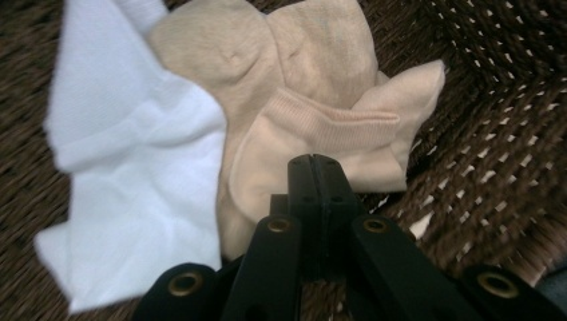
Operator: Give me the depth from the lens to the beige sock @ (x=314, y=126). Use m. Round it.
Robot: 0.14m
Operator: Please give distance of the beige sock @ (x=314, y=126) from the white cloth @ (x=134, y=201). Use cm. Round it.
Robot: 11cm
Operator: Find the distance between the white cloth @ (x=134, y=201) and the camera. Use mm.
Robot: 161mm
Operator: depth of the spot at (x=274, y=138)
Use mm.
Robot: 148mm
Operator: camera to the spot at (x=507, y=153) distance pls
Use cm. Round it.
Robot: 15cm
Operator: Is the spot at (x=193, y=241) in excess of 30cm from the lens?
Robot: No
